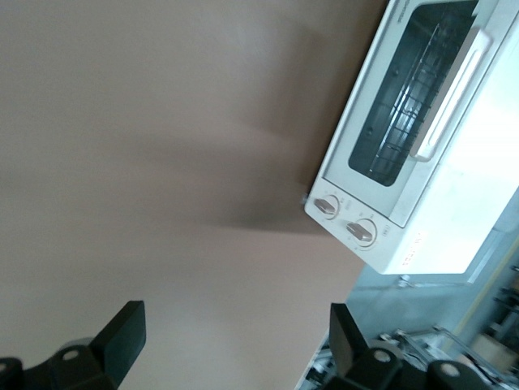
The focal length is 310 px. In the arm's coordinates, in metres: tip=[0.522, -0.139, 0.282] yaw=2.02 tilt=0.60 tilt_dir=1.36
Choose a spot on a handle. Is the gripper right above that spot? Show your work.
Handle: pixel (476, 44)
Going straight down, the gripper lands at: (142, 144)
Gap right in the picture ≈ 0.302 m
Gap up in the picture ≈ 0.105 m
Picture right, in the arm's axes = (cos(yaw), sin(yaw)) = (cos(2.02), sin(2.02)) = (-0.434, 0.901)
Picture up, in the arm's axes = (-sin(yaw), cos(yaw)) = (-0.901, -0.434)
Move = gap right × picture right + gap up × picture up = 0.302 × (-0.434, 0.901) + 0.105 × (-0.901, -0.434) = (-0.226, 0.227) m
New position = tip + move = (0.522, -0.139) + (-0.226, 0.227) = (0.296, 0.088) m
Distance to move = √((-0.226)² + 0.227²) = 0.320 m
Lined up (within 0.02 m)? 0.320 ≥ 0.02, so no
